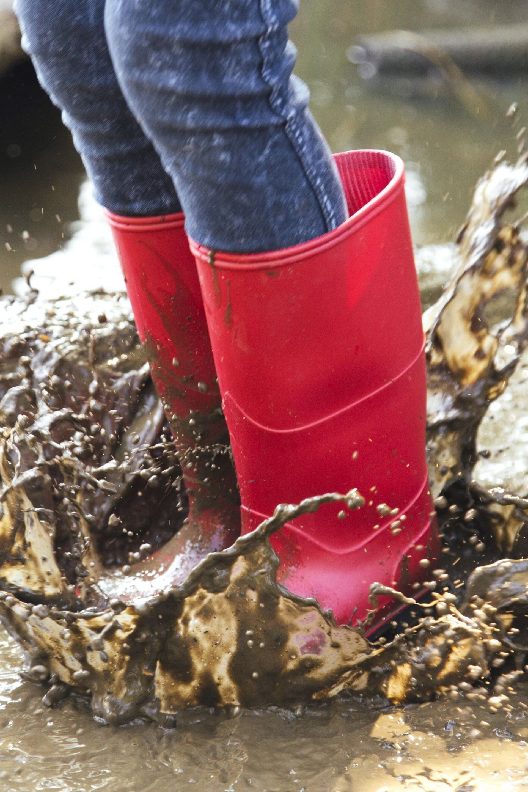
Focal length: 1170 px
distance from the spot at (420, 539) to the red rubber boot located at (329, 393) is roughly 12.0 cm
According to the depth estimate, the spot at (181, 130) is 55.0 cm from the camera.
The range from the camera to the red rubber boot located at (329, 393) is 62.7 cm.
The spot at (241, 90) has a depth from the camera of 53.6 cm.
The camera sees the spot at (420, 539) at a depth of 68.9 cm.
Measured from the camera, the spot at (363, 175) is 65.9 cm away.
